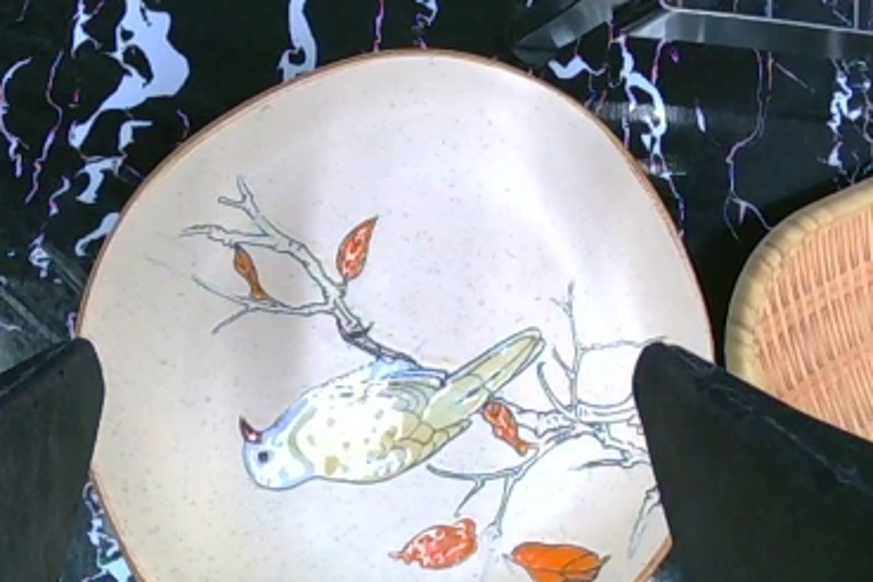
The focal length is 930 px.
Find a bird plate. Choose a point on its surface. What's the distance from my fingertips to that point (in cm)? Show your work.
Where the fingertips would meet: at (374, 367), depth ~ 14.9 cm
Bird plate: at (374, 304), depth ~ 29.4 cm
Forward = object depth - fingertip depth = 29.4 - 14.9 = 14.5 cm
Right of the fingertips ~ -0.2 cm
Down from the fingertips ~ -0.1 cm
Straight-line distance = sqrt(forward**2 + right**2 + down**2) = sqrt(14.5**2 + (-0.2)**2 + (-0.1)**2) = 14.5 cm
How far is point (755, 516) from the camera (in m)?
0.10
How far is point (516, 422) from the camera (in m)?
0.31
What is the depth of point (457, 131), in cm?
29.0
